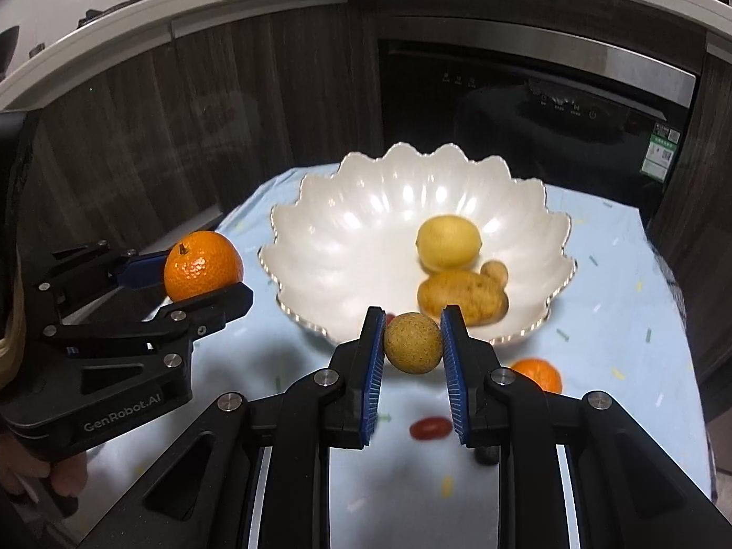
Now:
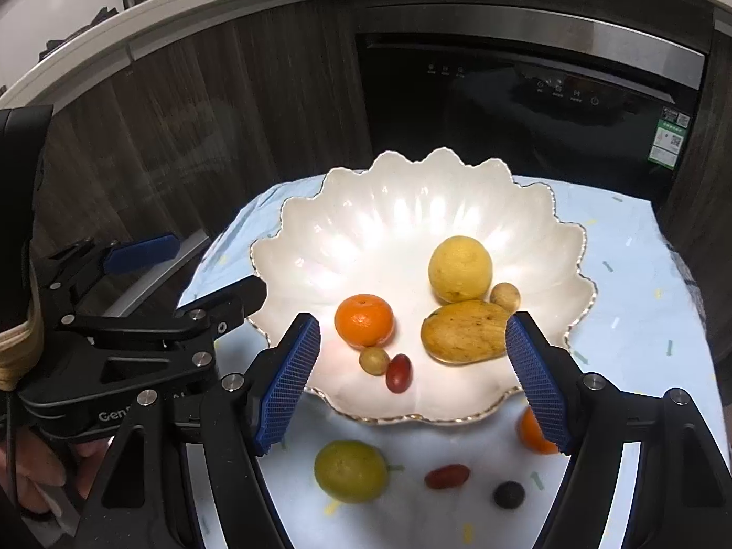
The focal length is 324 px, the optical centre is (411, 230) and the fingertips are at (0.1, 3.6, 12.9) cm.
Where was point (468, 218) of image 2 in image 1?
[469, 206]
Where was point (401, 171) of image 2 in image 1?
[411, 161]
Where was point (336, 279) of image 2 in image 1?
[344, 249]
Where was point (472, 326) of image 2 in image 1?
[463, 289]
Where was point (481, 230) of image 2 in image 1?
[480, 217]
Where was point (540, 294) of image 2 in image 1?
[526, 273]
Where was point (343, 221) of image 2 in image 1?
[355, 200]
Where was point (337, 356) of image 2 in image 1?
[339, 311]
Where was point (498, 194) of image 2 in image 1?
[497, 187]
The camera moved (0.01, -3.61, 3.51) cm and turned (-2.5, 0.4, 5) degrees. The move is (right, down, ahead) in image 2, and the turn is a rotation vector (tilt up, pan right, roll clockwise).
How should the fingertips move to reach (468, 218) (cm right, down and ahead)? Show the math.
Same point in image 1: (469, 206)
Lens distortion: small
Corrected for the turn = (469, 206) rotated by (2.5, -0.4, -5) degrees = (464, 187)
Disparity in y = 187 - 218 = -31 px
Pixels from centre = 187 - 230 = -43 px
Depth = (focal length · move down - pixels from centre · move ahead) / disparity = (324 · (-3.61) - (-43) · 3.51) / (-31) = (-1169.64 - (-150.93)) / (-31) = -1018.71 / (-31) = 32.9 cm
Right of the camera = (x - centre x) · depth / focal length = (468 - 411) · 32.9 / 324 = 5.8 cm
Down from the camera = (y - centre y) · depth / focal length = (218 - 230) · 32.9 / 324 = -1.2 cm
Offset = (right, down, depth) - fingertips = (5.8, -1.2, 32.9) - (0.1, 3.6, 12.9) = (5.7, -4.8, 20.0) cm
If I closed now, would that point be between the fingertips? no
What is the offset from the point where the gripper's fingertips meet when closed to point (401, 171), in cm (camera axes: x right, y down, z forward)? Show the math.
Same point in image 1: (411, 161)
Lens distortion: small
Corrected for the turn = (411, 161) rotated by (2.5, -0.4, -5) degrees = (402, 146)
Disparity in y = 146 - 171 = -25 px
Pixels from centre = 146 - 230 = -84 px
Depth = (focal length · move down - pixels from centre · move ahead) / disparity = (324 · (-3.61) - (-84) · 3.51) / (-25) = (-1169.64 - (-294.84)) / (-25) = -874.8 / (-25) = 35.0 cm
Right of the camera = (x - centre x) · depth / focal length = (401 - 411) · 35.0 / 324 = -1.1 cm
Down from the camera = (y - centre y) · depth / focal length = (171 - 230) · 35.0 / 324 = -6.4 cm
Offset = (right, down, depth) - fingertips = (-1.1, -6.4, 35.0) - (0.1, 3.6, 12.9) = (-1.2, -10.0, 22.1) cm
If I closed now, would that point be between the fingertips? no
